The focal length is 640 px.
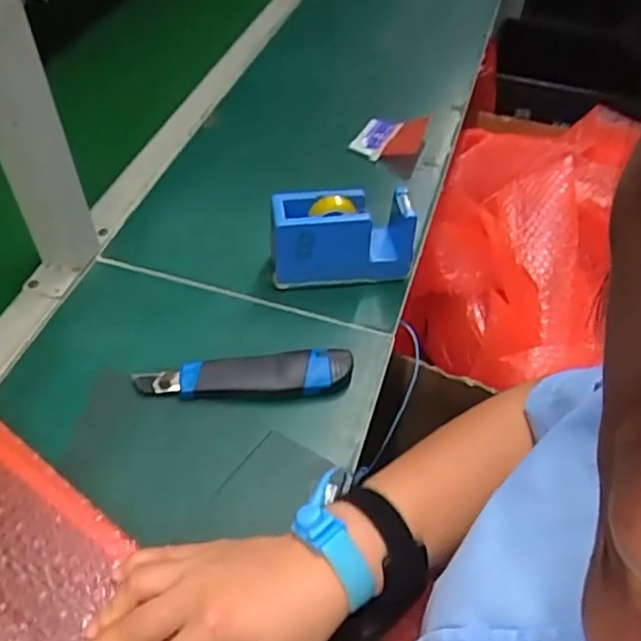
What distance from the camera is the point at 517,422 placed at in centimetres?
46.6

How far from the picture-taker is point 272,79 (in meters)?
0.973

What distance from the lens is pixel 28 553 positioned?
416 millimetres

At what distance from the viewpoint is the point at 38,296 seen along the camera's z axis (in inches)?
23.20

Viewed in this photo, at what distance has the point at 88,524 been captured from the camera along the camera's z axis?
42.9cm

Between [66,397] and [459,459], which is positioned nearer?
[459,459]

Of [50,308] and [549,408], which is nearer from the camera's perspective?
[549,408]

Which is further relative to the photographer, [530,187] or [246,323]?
[530,187]

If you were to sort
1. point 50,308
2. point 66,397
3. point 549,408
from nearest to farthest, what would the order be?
point 549,408, point 66,397, point 50,308

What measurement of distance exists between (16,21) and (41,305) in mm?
243

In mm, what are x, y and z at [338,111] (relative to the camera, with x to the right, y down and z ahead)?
(32, -387, 1182)

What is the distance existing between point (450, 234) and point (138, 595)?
646 millimetres

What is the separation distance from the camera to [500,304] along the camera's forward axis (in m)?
0.784

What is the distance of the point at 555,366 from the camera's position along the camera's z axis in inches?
29.17

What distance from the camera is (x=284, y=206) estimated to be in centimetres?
57.3

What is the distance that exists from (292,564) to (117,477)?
194 mm

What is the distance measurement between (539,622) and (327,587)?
0.143 m

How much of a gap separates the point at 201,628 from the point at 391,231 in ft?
1.313

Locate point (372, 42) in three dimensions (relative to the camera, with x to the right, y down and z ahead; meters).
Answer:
(0.105, -0.564, 1.295)

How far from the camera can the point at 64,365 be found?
53.6cm

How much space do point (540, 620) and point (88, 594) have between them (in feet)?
0.910

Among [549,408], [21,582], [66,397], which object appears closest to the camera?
[21,582]

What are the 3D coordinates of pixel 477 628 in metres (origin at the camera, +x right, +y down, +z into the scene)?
(0.072, 0.141, 0.293)
